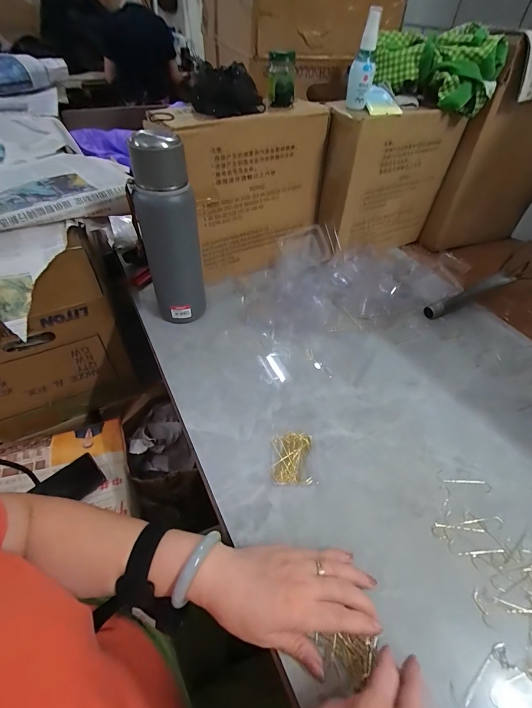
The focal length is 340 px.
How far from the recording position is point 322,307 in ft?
2.004

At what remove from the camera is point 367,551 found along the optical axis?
35.5cm

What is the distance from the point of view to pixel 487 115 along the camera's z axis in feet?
2.052

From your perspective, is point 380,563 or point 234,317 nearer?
point 380,563

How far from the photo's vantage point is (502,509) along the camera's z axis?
391 millimetres

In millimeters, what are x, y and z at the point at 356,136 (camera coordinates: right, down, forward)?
(148, -356, 549)

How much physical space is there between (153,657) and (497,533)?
40.6 cm

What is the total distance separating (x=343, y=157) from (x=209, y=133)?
0.243 meters

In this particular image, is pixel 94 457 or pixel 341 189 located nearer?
pixel 341 189

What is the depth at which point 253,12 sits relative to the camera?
59.9 cm

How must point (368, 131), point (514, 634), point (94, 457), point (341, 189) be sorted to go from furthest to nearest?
1. point (94, 457)
2. point (341, 189)
3. point (368, 131)
4. point (514, 634)

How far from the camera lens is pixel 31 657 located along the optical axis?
0.208 meters

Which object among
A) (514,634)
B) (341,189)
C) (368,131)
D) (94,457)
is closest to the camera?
(514,634)

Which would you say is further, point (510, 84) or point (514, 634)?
point (510, 84)

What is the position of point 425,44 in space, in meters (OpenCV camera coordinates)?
(0.272, -0.529, 0.573)

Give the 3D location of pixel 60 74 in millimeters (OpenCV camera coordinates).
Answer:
(-770, -1048, 1256)

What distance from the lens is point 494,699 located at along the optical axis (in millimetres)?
282

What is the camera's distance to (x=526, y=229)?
0.864m

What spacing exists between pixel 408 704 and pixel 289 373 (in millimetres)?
369

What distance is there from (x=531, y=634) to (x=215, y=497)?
0.330 metres

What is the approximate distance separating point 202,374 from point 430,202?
64.2 cm

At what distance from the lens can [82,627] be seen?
26.2cm

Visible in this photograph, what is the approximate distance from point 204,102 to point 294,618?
65.9 cm
